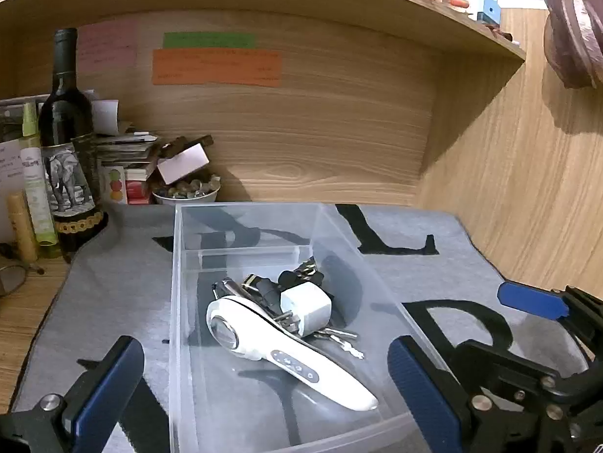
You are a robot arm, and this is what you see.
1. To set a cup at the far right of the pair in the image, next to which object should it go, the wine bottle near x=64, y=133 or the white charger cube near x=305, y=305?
the white charger cube
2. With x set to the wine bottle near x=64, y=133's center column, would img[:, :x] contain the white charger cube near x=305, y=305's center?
no
